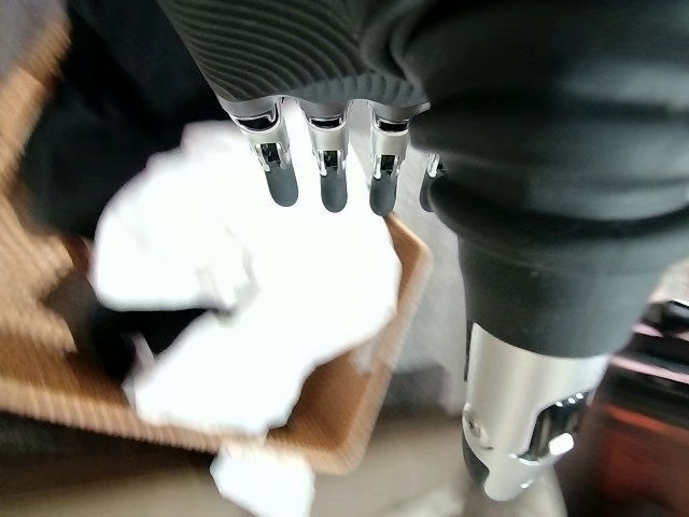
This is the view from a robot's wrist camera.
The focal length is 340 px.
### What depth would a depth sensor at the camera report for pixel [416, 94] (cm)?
8.5

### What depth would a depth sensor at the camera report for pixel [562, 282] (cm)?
5.2

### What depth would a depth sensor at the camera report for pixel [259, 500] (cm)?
33.7

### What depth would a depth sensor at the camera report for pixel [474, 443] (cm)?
8.5

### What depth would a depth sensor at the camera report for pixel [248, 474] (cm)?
33.1

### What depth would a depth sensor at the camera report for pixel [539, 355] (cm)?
6.2

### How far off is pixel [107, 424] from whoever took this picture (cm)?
23.1

